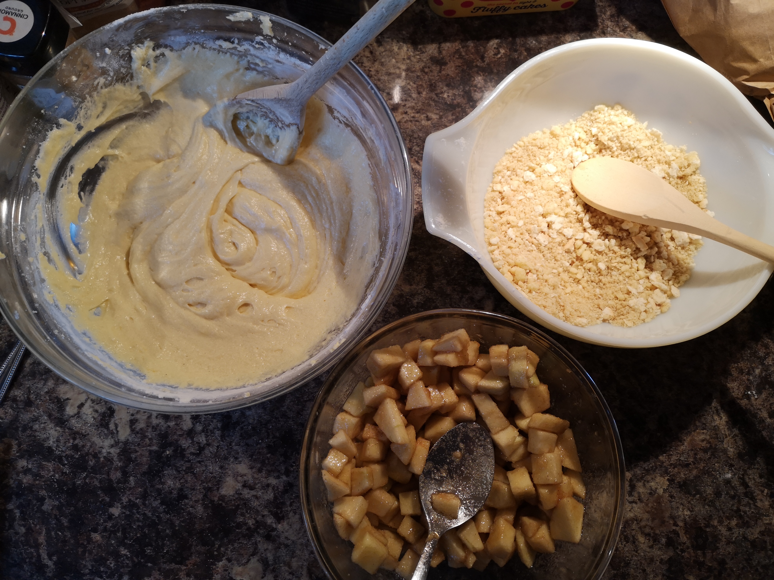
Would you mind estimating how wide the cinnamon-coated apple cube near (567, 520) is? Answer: 1.7 cm
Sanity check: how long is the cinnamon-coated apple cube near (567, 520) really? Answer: 2.4 cm
